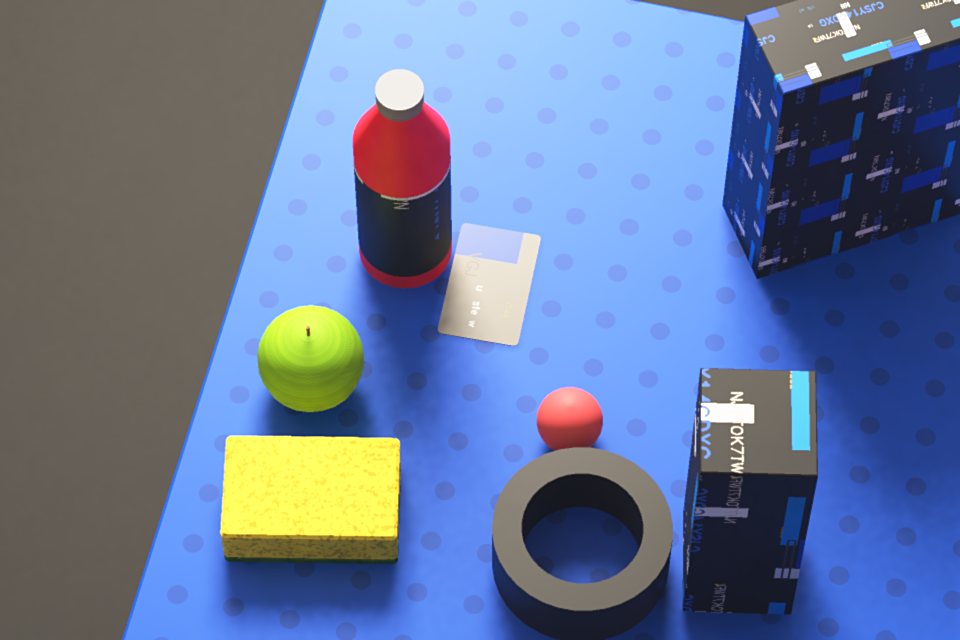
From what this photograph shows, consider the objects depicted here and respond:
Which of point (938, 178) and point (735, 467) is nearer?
point (735, 467)

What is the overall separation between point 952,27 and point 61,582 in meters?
1.06

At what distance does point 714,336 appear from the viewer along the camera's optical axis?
2.21m

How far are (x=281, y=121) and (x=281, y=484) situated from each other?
3.129 ft

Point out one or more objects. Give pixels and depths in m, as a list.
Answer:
- bottle (403, 184): 2.118 m

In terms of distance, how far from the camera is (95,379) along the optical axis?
2.90 metres

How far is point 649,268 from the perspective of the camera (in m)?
2.24

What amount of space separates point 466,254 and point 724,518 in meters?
0.33

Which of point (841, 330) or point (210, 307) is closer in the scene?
point (841, 330)

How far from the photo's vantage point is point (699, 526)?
6.593 feet

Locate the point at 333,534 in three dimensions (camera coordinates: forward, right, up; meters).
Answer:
(2.102, -0.091, -0.134)

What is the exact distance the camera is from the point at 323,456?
2128mm

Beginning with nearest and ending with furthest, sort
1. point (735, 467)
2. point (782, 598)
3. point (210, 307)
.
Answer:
1. point (735, 467)
2. point (782, 598)
3. point (210, 307)

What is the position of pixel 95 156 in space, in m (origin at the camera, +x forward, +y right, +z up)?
(3.010, -0.344, 0.146)

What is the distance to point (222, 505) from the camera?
211.3cm

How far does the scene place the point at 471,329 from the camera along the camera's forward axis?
7.270 ft

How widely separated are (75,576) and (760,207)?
871 mm

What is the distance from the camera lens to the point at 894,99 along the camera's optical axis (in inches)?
82.41
